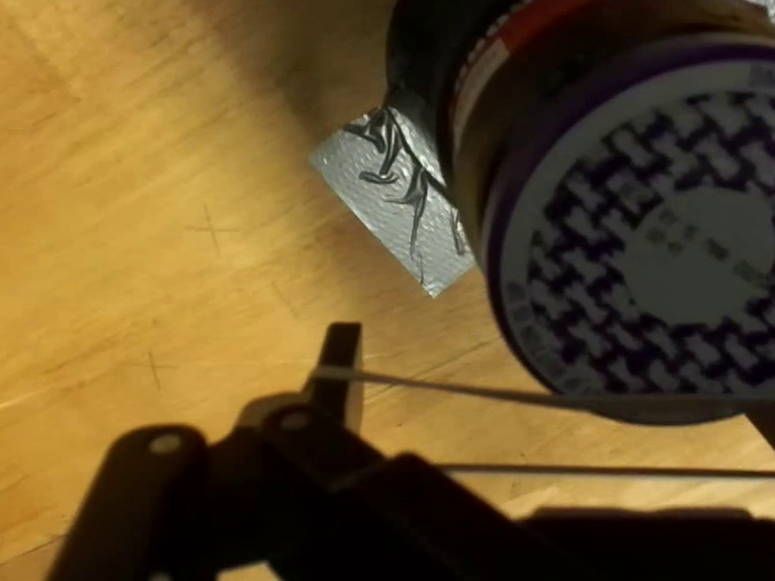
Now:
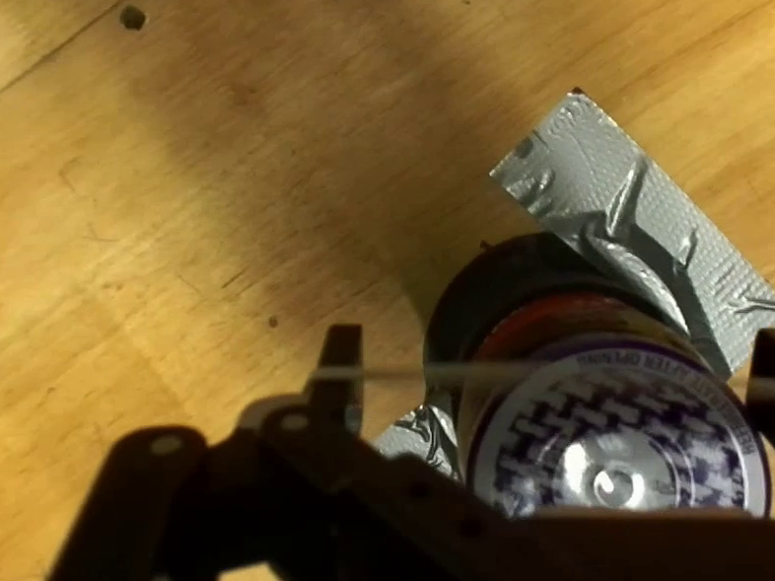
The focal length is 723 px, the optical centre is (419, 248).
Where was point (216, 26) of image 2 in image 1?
out of view
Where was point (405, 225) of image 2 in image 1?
out of view
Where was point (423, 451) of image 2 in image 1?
[377, 164]
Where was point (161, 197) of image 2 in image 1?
out of view
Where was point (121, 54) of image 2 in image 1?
out of view
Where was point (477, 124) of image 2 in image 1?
out of view
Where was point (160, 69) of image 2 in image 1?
out of view
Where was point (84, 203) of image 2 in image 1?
out of view
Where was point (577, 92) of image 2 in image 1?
out of view
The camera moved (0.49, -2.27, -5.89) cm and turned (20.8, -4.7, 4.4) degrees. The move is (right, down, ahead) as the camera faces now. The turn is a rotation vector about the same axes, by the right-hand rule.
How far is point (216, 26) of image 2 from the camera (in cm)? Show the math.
Match in image 1: out of view, so can't triangulate
Depth ≈ 28.0 cm
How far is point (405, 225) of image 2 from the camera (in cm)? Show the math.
Match in image 1: out of view, so can't triangulate
Depth ≈ 28.7 cm
